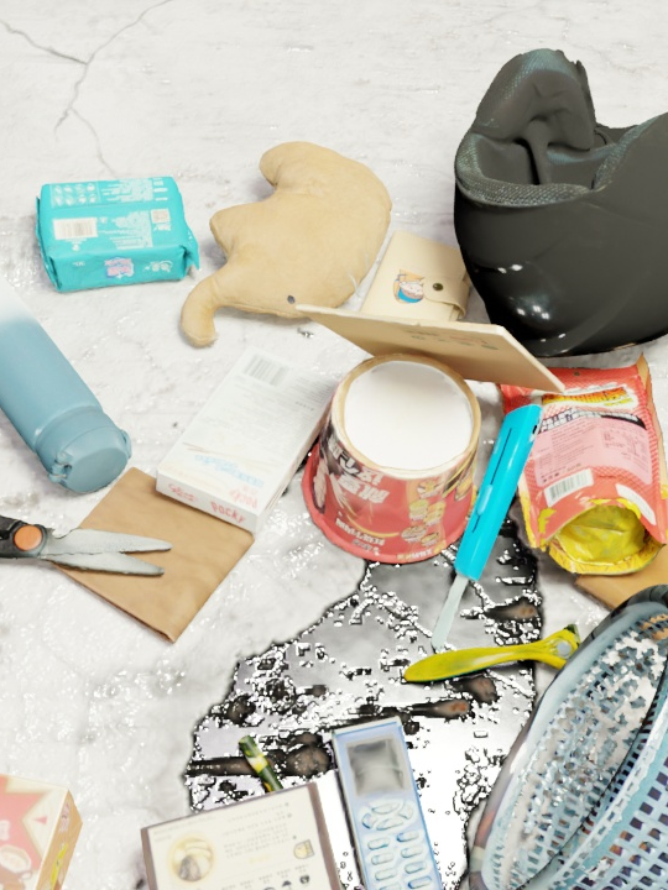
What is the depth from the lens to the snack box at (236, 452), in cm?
88.0
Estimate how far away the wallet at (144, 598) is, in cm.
83.5
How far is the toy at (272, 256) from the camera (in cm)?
97.1
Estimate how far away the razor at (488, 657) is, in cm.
81.6
